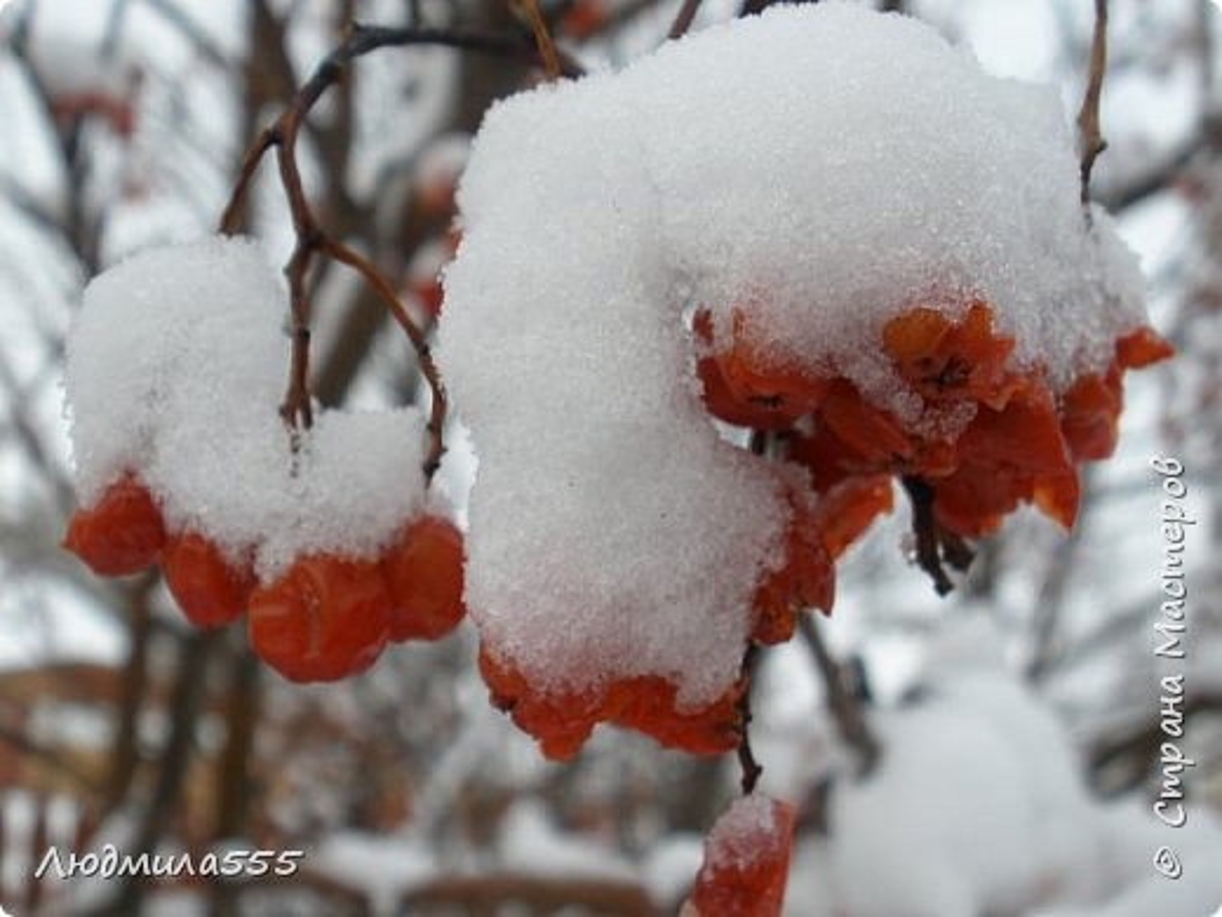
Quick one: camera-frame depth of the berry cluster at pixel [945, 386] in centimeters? 12.1 centimeters
